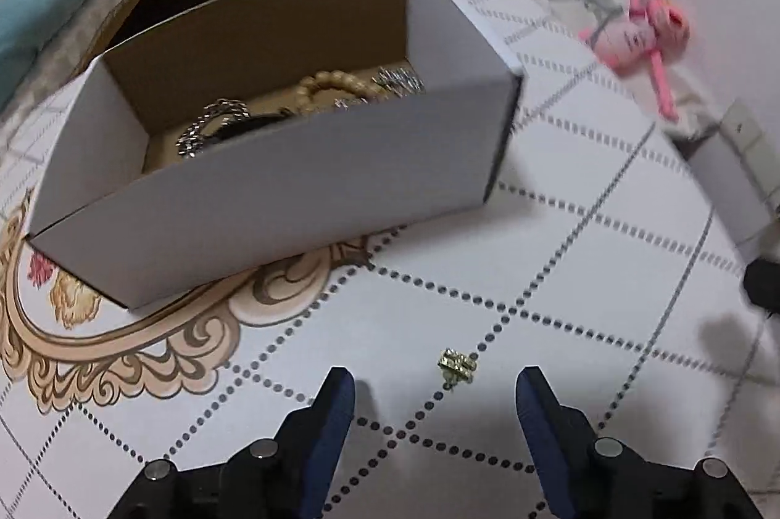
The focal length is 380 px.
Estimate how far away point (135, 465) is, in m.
0.106
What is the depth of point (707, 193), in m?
0.613
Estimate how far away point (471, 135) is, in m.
0.117
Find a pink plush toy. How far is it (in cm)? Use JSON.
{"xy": [654, 28], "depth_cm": 49.6}
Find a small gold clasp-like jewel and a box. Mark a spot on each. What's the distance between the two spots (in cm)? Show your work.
Small gold clasp-like jewel: at (459, 367), depth ≈ 13.4 cm
Box: at (144, 222), depth ≈ 9.4 cm
Difference across the image ≈ 11.3 cm
Depth difference = 13.4 - 9.4 = 4.0 cm
Straight-line distance = √(difference across the image² + depth difference²) = √(11.3² + 4.0²) = 12.0 cm
